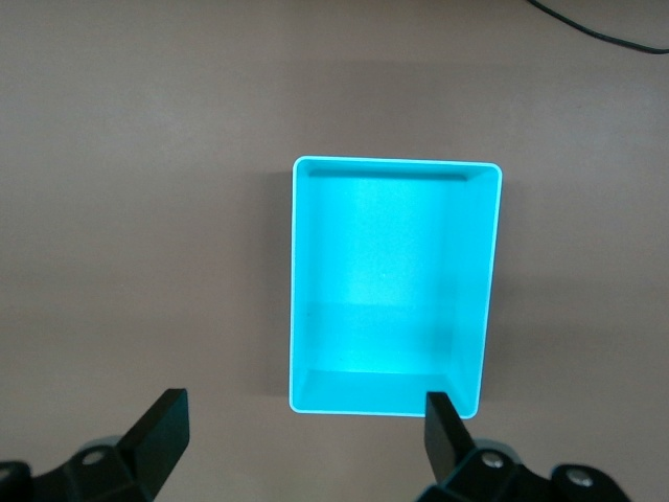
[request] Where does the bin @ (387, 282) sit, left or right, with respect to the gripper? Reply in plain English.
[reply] The lateral correction needed for the bin is to the right.
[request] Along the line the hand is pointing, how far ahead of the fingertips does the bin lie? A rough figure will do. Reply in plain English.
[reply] The approach depth from the fingertips to the bin is about 41 centimetres.
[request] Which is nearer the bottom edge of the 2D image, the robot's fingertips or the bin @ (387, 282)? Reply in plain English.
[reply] The robot's fingertips are closer to the bottom edge than the bin @ (387, 282).
